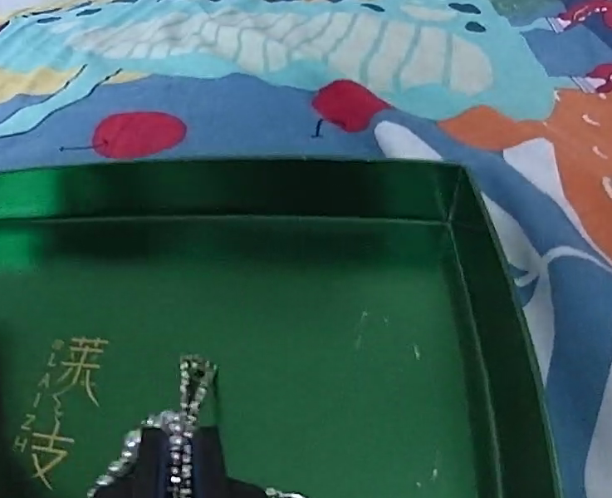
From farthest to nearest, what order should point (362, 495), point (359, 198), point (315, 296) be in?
point (359, 198) → point (315, 296) → point (362, 495)

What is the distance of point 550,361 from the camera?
167 mm

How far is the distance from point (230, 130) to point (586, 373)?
22.5 centimetres

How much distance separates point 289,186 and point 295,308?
57 millimetres

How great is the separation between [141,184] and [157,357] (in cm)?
8.6

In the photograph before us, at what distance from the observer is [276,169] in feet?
0.71

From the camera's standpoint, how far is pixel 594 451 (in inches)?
5.37

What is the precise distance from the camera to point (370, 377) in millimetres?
168

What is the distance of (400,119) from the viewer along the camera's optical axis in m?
0.28

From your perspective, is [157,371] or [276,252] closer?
[157,371]

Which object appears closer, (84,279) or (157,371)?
(157,371)

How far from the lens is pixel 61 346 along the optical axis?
17.4cm

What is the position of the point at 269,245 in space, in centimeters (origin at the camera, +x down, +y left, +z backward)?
(-0.1, 1.6, -21.7)

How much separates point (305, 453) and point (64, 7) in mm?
856

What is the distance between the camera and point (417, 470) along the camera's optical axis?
5.62 inches

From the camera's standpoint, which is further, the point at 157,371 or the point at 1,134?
the point at 1,134

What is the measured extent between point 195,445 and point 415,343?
100 mm

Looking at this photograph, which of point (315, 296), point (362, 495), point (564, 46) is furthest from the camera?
point (564, 46)

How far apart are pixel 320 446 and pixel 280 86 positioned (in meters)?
0.25

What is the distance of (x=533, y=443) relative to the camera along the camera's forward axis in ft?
0.41

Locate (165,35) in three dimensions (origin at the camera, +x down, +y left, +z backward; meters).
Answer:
(-0.219, 0.130, -0.471)

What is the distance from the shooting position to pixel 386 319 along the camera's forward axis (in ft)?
0.62

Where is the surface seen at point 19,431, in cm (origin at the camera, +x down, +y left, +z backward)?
(6.2, 9.6, -14.5)
